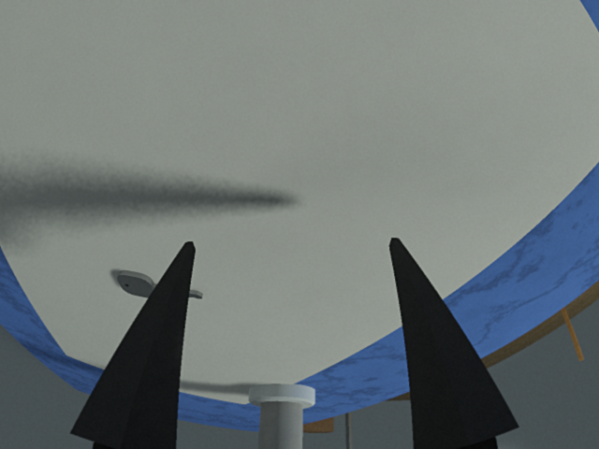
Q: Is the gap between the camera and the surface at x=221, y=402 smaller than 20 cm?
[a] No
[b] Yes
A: a
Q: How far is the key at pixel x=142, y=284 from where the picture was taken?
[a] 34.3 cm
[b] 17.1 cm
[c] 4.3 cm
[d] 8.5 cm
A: b
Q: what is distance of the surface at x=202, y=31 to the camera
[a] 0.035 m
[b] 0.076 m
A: b
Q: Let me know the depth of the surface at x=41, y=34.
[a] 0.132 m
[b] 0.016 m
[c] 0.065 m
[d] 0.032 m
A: c
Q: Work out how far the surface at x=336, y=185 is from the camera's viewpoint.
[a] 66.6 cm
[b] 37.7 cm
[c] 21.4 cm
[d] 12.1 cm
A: d
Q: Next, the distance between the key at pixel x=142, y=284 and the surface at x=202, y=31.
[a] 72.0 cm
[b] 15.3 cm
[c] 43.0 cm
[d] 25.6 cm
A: b
